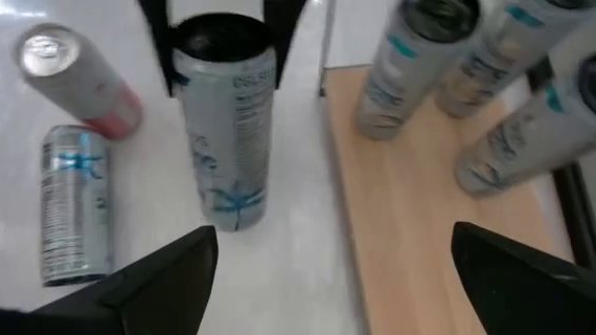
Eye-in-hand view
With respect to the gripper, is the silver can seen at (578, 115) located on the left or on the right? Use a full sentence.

Measured against the claw, the silver can seen at (578, 115) lies right.

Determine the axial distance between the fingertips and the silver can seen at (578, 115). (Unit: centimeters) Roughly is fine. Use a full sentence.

Moving straight along its axis, the tool tip reaches the level of the silver can seen at (578, 115) after 12 centimeters.

